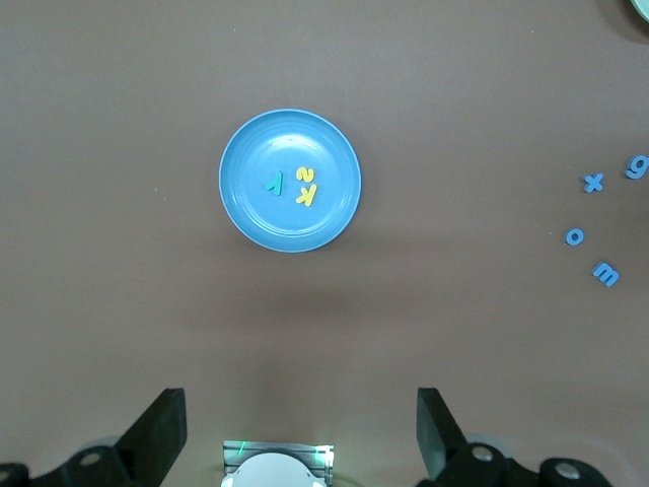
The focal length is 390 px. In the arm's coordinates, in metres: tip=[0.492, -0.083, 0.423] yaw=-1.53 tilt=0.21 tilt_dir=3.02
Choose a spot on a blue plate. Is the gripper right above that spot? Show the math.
Blue plate: at (289, 175)
Going straight down, the gripper lands at: (329, 206)
Gap right in the image ≈ -0.057 m
Gap up in the image ≈ 0.045 m
Image right, in the arm's axes = (cos(yaw), sin(yaw)) = (cos(-1.53), sin(-1.53)) = (0.041, -0.999)
Image up, in the arm's axes = (-sin(yaw), cos(yaw)) = (0.999, 0.041)
Move = gap right × image right + gap up × image up = -0.057 × (0.041, -0.999) + 0.045 × (0.999, 0.041) = (0.043, 0.059) m
New position = tip + move = (0.492, -0.083) + (0.043, 0.059) = (0.535, -0.024) m
Length of the move = √(0.043² + 0.059²) = 0.073 m
Lined up (within 0.02 m)? 0.073 ≥ 0.02, so no
